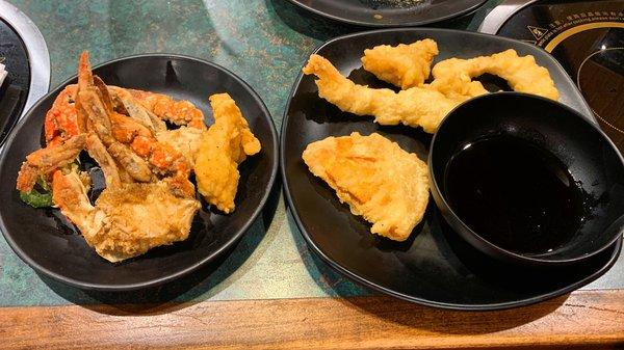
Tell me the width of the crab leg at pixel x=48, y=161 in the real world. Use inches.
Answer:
0.6
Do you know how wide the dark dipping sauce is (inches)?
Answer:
3.4
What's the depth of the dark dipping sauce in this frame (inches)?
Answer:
17.1
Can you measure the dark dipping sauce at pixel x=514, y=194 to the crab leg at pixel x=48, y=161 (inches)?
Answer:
11.0
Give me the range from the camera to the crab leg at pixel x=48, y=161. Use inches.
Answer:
17.0
